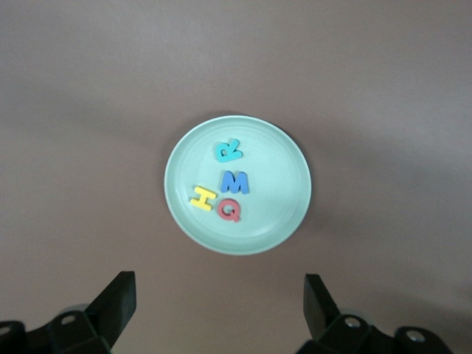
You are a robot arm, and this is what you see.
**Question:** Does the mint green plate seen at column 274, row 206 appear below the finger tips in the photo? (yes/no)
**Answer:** no

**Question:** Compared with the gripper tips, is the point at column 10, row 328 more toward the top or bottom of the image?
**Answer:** bottom

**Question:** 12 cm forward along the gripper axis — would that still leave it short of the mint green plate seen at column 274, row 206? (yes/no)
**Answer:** yes

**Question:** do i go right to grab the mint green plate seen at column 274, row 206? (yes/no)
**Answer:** yes

